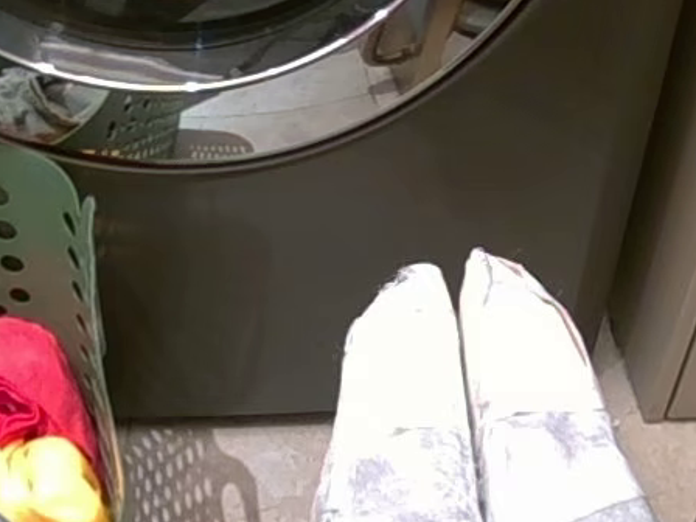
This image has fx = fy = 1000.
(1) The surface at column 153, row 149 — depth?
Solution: around 66.5 cm
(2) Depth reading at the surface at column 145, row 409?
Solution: around 86.2 cm
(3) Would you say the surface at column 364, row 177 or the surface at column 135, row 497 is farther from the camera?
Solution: the surface at column 135, row 497
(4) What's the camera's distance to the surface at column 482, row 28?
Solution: around 62.9 cm
